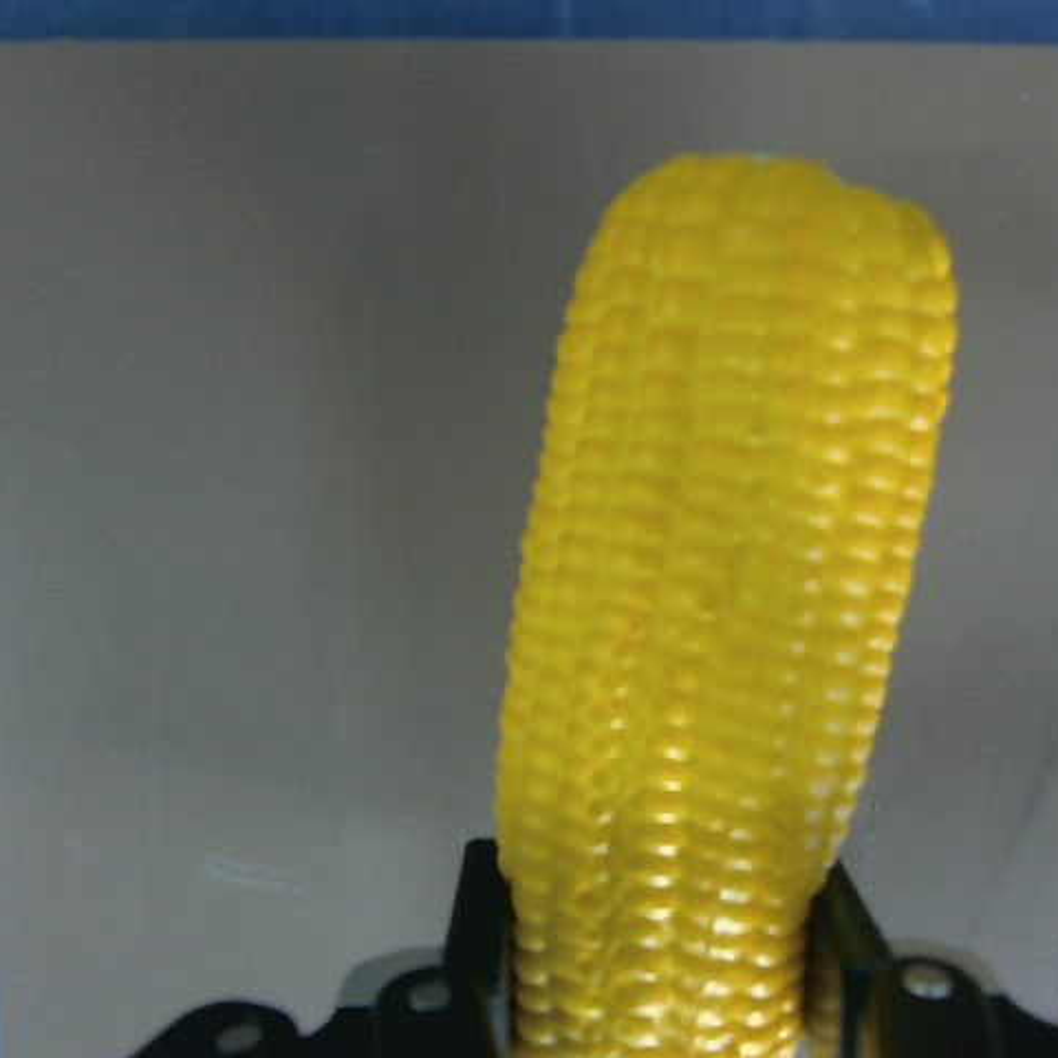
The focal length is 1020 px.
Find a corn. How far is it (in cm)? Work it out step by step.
Position in the image: (746, 406)
Endpoints: (520, 582), (891, 649)
Apparent size = sqrt((891 - 520)^2 + (649 - 582)^2) = 377 px
True size: about 4.9 cm
Depth = focal length * true size / apparent size = 1020 * 4.9 / 377 = 13.3 cm
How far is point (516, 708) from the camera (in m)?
0.14
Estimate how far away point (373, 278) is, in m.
0.18
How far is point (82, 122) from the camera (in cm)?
18.1
